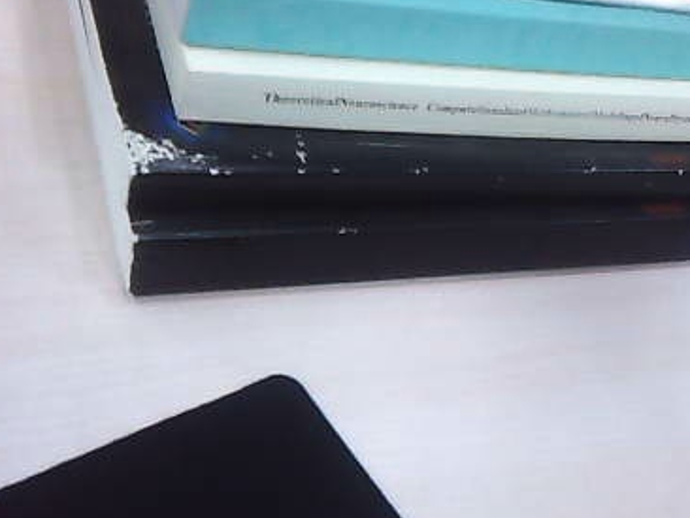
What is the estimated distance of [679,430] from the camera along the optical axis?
1.063 ft

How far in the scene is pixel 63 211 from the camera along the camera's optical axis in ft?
1.063

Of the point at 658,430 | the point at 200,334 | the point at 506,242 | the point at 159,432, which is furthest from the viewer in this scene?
the point at 506,242

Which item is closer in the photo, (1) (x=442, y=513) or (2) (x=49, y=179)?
(1) (x=442, y=513)

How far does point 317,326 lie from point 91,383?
0.261 feet

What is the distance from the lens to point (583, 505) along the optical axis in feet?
0.948

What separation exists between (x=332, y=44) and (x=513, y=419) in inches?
5.86

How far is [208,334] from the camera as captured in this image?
0.302 meters

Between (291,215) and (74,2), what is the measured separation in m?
0.144

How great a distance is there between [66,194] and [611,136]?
0.221 m

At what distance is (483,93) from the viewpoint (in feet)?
1.075

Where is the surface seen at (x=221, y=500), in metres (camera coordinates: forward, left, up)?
(0.258, 0.036, -0.072)

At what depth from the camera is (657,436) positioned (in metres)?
0.319

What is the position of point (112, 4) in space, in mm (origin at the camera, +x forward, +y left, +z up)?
(334, 85, 94)

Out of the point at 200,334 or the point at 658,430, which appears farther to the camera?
the point at 658,430

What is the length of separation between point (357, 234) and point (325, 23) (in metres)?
0.075

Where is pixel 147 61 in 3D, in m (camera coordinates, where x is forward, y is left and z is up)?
(0.317, 0.069, 0.070)

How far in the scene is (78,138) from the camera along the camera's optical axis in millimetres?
352

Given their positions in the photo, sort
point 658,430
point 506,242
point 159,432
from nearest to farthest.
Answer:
point 159,432 < point 658,430 < point 506,242

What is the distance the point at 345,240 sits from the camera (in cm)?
31.8

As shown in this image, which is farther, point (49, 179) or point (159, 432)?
point (49, 179)

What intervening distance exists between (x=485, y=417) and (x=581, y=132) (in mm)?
132

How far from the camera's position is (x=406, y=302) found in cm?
33.5
